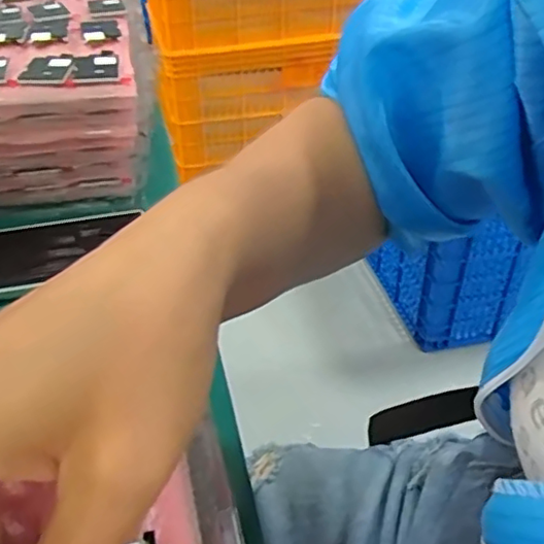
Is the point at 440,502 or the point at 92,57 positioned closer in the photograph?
the point at 440,502

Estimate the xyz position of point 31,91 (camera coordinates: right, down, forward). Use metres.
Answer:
(-0.180, -0.135, 0.450)

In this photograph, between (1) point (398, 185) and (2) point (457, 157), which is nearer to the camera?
(2) point (457, 157)

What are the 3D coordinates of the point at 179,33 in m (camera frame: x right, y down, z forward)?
(-0.195, -0.502, 1.284)

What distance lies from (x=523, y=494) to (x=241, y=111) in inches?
52.22

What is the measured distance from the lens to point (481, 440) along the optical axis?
43.0 cm

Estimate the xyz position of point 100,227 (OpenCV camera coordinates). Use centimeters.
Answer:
(-13.6, -3.6, 48.0)

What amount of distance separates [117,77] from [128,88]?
1.5 centimetres

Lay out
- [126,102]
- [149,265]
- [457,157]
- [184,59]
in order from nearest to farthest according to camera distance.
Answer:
[149,265] < [457,157] < [126,102] < [184,59]

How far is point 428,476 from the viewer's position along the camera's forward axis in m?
0.43

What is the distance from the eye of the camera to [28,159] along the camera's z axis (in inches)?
18.62

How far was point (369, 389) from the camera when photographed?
135.9cm

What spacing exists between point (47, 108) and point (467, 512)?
0.39 meters

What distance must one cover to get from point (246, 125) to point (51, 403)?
1.36 meters

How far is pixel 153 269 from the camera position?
158 millimetres

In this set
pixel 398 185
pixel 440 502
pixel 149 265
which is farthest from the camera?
pixel 440 502

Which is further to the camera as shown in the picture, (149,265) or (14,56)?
(14,56)

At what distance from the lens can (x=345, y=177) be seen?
280 millimetres

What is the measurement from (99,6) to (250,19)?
2.506 ft

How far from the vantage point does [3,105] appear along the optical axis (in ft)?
1.47

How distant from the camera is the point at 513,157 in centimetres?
25.5

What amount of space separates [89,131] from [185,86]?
916mm

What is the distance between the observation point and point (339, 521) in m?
0.43
